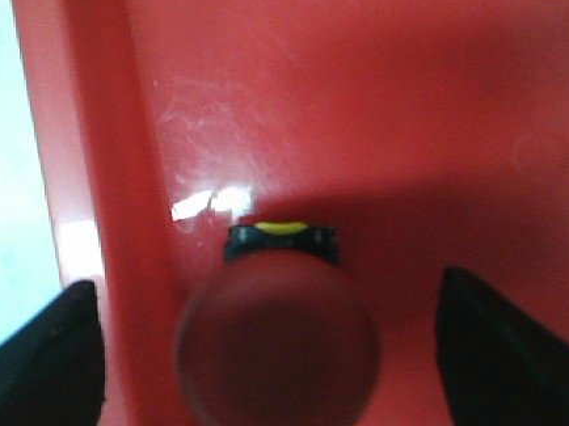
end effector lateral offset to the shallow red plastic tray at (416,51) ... Right: 4.1 cm.
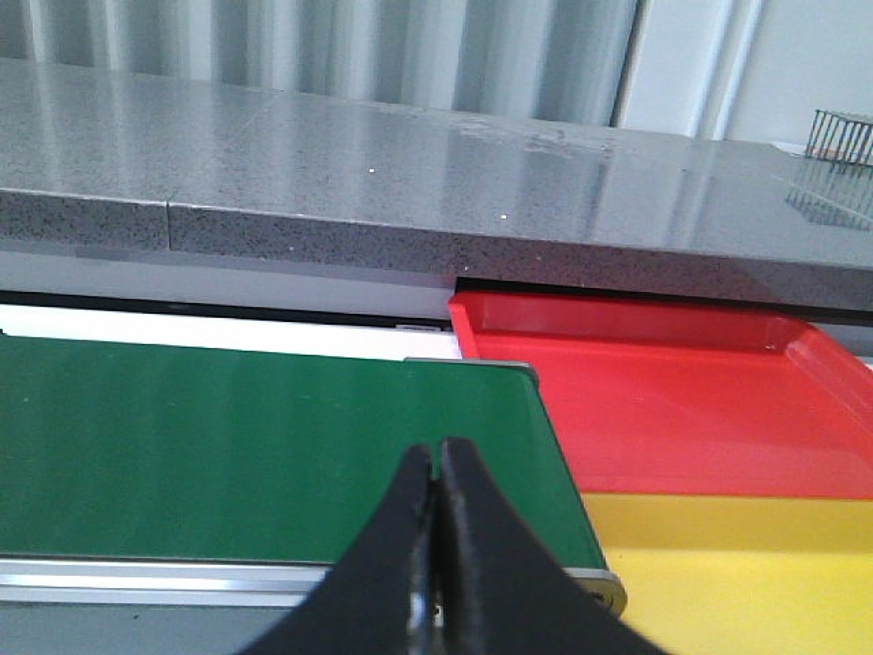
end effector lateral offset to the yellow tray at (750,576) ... Right: 16.3 cm.
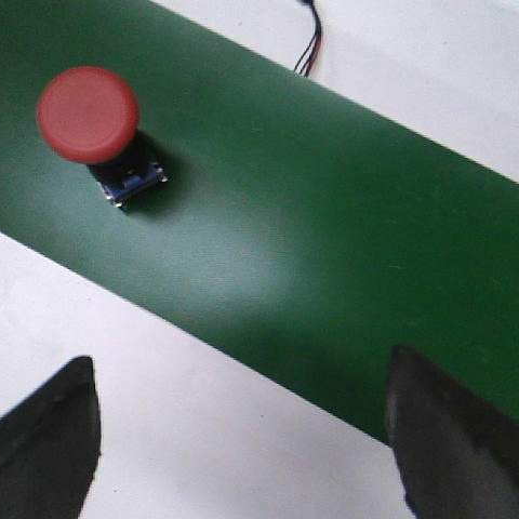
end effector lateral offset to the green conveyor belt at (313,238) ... Right: 3.3 cm.
